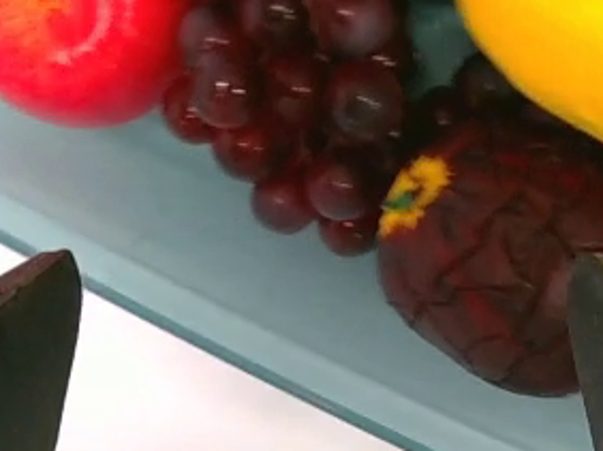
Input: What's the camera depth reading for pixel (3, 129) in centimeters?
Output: about 27.9 centimeters
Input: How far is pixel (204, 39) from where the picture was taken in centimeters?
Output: about 23.6 centimeters
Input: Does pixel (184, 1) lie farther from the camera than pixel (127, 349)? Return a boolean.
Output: false
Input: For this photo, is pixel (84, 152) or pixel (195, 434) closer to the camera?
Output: pixel (84, 152)
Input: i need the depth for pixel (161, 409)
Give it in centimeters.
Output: about 34.6 centimeters
